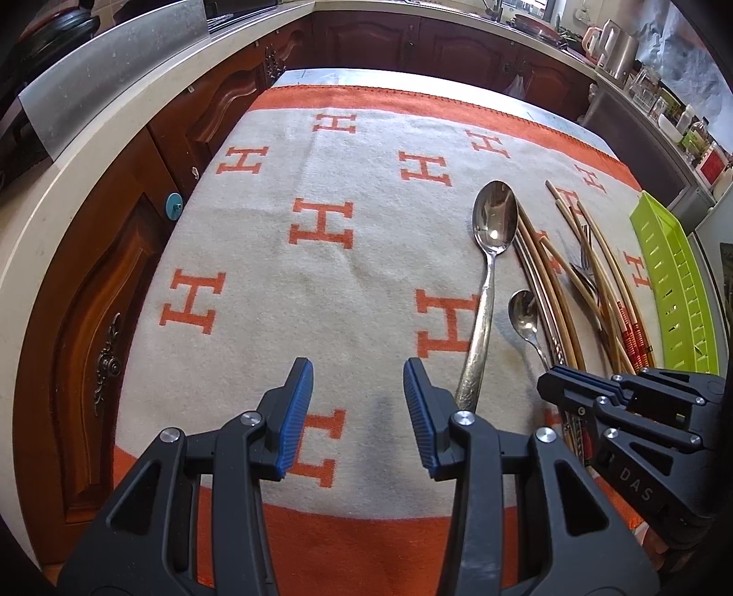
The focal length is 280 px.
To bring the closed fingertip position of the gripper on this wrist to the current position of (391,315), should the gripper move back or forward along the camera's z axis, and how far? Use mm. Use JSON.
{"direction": "forward", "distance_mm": 39}

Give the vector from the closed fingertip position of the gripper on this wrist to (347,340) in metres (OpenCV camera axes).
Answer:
(-0.006, -0.004, 0.031)

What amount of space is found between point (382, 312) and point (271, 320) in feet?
0.224

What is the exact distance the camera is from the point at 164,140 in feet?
0.803

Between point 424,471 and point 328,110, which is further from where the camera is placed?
point 328,110

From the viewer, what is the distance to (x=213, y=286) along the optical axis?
17.4cm

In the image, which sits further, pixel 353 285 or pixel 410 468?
pixel 353 285

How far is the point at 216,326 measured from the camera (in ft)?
0.529

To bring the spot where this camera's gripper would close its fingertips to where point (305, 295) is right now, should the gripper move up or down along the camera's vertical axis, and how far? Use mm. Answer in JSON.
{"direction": "up", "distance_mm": 30}

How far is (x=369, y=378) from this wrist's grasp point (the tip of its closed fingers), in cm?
2.7

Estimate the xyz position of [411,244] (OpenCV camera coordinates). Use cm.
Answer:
(3.7, -3.1, 19.6)

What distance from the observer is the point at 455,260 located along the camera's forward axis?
0.191 metres

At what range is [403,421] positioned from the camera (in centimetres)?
14.0

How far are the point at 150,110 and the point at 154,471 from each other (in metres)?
0.310

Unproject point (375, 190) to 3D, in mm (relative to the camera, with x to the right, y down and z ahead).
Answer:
(13, -79, 219)

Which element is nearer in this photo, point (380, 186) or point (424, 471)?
point (424, 471)

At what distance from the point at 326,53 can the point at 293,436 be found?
3.542 feet

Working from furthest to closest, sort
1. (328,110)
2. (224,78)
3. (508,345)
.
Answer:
(224,78), (328,110), (508,345)

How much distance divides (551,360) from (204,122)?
495 mm

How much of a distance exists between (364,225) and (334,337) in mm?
85

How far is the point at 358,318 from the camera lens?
16.8 centimetres

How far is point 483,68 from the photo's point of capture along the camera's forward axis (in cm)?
70.0

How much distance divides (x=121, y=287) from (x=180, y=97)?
239 millimetres

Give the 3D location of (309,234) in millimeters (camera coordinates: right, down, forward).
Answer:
(-35, -38, 196)

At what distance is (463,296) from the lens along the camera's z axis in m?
0.178

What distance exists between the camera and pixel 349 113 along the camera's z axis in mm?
281

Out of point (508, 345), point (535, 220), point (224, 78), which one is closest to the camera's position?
point (508, 345)
